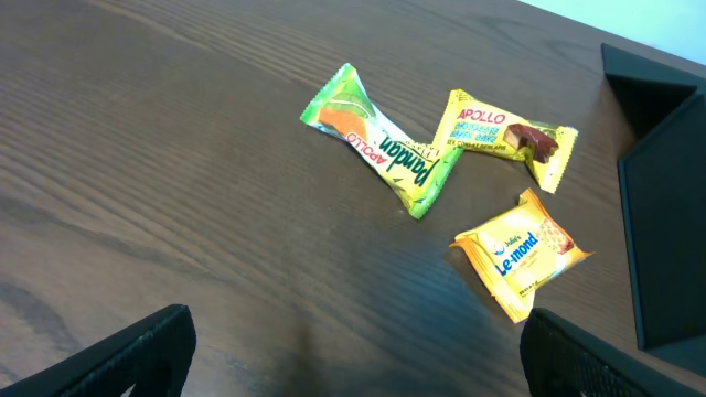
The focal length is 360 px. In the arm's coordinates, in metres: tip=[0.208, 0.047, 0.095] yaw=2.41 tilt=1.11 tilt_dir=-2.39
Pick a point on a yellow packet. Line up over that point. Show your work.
Yellow packet: pixel (521, 249)
Going straight down, the gripper lands at: (318, 392)
Offset right in the picture ≈ 0.116 m
Offset up in the picture ≈ 0.077 m
Picture right, in the arm's axes = (cos(yaw), sin(yaw)) = (cos(2.41), sin(2.41)) = (-0.744, 0.668)
Picture up, in the arm's axes = (-sin(yaw), cos(yaw)) = (-0.668, -0.744)
Move = offset right · picture right + offset up · picture up = 0.116 · (-0.744, 0.668) + 0.077 · (-0.668, -0.744) = (-0.138, 0.020) m
New position = tip + move = (0.208, 0.047) + (-0.138, 0.020) = (0.070, 0.067) m
Distance to move = √((-0.138)² + 0.020²) = 0.139 m
Lined up to begin with (within 0.02 m)? 0.139 ≥ 0.02, so no
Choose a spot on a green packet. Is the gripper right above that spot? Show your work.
Green packet: pixel (413, 164)
Going straight down, the gripper lands at: (318, 392)
Offset right in the picture ≈ 0.052 m
Offset up in the picture ≈ 0.132 m
Picture right, in the arm's axes = (cos(yaw), sin(yaw)) = (cos(2.41), sin(2.41)) = (-0.744, 0.668)
Picture up, in the arm's axes = (-sin(yaw), cos(yaw)) = (-0.668, -0.744)
Move = offset right · picture right + offset up · picture up = 0.052 · (-0.744, 0.668) + 0.132 · (-0.668, -0.744) = (-0.127, -0.063) m
New position = tip + move = (0.208, 0.047) + (-0.127, -0.063) = (0.081, -0.016) m
Distance to move = √((-0.127)² + (-0.063)²) = 0.142 m
Lined up (within 0.02 m)? 0.142 ≥ 0.02, so no
